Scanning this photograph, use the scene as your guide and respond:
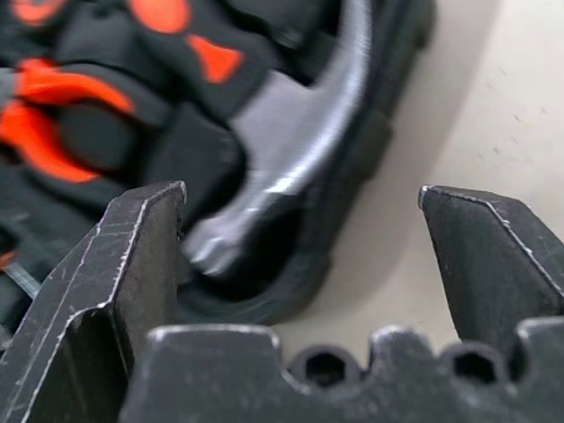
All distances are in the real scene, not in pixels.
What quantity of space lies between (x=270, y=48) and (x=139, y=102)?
0.052 metres

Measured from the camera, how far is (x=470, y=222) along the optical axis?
0.277 feet

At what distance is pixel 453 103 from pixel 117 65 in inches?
4.80

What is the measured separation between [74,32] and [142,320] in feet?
0.583

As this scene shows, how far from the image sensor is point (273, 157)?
149 mm

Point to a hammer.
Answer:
(290, 149)

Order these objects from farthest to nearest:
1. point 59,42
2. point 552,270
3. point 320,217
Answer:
point 59,42 > point 320,217 > point 552,270

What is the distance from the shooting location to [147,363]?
0.053 metres

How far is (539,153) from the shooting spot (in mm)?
142

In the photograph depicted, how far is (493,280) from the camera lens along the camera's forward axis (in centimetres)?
7.8

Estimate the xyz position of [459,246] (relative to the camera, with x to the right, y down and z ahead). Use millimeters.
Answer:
(32, 6, 91)

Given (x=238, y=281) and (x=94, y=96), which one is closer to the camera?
(x=238, y=281)

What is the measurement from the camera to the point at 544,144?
5.57 inches

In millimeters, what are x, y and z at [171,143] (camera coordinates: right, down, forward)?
(-38, -24, 171)

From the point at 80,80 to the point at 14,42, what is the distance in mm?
72

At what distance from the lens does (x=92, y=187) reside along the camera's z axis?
0.185 metres

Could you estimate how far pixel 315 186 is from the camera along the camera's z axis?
0.457 feet

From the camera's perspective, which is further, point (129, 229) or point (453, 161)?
point (453, 161)
